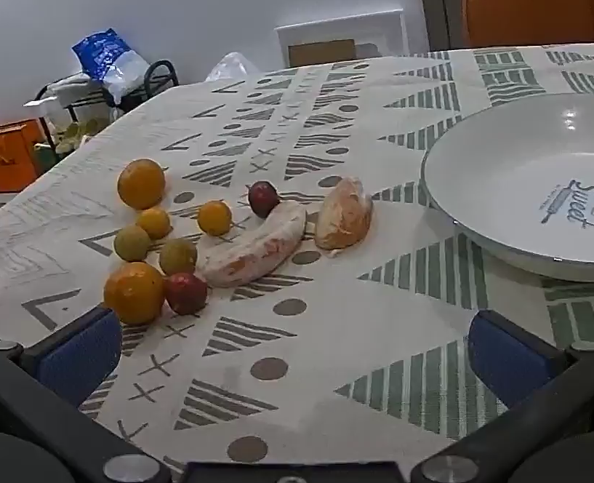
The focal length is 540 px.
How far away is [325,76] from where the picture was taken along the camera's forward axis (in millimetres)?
641

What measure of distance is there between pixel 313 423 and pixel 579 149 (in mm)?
271

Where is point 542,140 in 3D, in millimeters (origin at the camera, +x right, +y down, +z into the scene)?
(180, -71, 364)

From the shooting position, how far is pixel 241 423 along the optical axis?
24.3 cm

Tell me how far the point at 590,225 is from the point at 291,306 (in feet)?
0.61

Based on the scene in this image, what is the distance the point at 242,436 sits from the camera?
23.6 cm

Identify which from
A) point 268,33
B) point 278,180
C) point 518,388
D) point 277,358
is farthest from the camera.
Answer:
point 268,33

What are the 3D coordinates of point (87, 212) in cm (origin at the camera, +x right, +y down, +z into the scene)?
(-18.8, -2.3, 46.4)

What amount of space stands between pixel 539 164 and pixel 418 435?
0.23 meters

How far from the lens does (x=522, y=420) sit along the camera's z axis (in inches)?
2.68

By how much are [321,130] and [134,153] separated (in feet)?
0.70

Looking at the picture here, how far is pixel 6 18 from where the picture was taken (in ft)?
7.02

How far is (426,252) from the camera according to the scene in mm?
317

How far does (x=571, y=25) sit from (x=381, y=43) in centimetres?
108.6

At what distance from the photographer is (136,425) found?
0.830 feet

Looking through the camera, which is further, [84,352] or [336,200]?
[336,200]

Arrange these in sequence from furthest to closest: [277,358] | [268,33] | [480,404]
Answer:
[268,33] → [277,358] → [480,404]

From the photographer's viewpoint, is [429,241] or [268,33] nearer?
[429,241]

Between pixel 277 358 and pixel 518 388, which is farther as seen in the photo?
pixel 277 358

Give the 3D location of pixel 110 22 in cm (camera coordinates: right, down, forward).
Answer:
(-77.9, -89.7, 203.1)

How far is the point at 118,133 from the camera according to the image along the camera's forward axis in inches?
25.00

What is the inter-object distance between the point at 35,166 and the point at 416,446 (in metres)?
2.56

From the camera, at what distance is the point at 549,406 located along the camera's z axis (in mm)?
71
